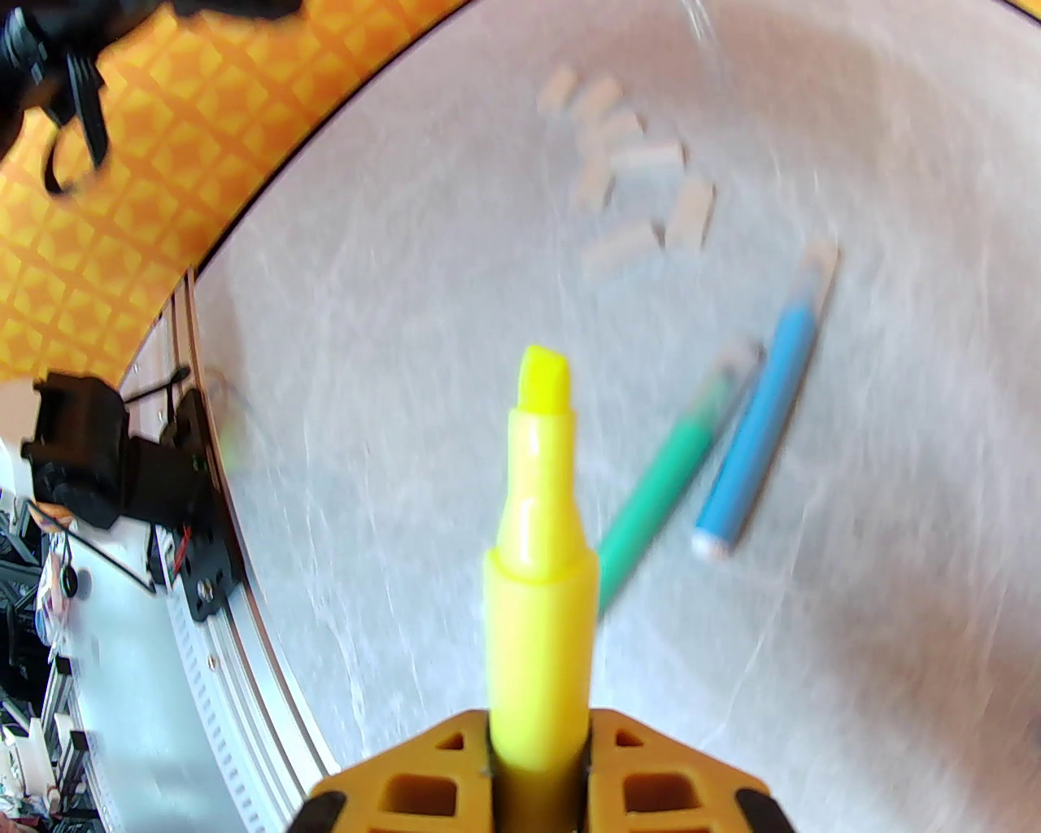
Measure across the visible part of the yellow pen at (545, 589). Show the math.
Real span ≈ 1.5 cm
Edge pixels: (485, 589), (598, 589)
Span in the image = 598 - 485 = 113 px
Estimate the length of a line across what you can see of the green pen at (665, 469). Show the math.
Real span ≈ 1.6 cm
Edge pixels: (652, 461), (688, 484)
Span in the image = sqrt((688 - 652)^2 + (484 - 461)^2) = 43 px
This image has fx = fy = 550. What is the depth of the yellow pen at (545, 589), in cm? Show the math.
Depth = focal length * real span / span in the image = 550 * 1.5 / 113 = 7.3 cm
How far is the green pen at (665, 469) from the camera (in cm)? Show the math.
Depth = focal length * real span / span in the image = 550 * 1.6 / 43 = 20.5 cm
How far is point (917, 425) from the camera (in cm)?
16.0
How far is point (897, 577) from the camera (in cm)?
15.0
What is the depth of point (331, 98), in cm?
45.4
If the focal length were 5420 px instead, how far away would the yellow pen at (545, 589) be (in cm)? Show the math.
Depth = focal length * real span / span in the image = 5420 * 1.5 / 113 = 71.9 cm
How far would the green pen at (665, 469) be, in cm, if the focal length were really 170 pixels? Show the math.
Depth = focal length * real span / span in the image = 170 * 1.6 / 43 = 6.3 cm
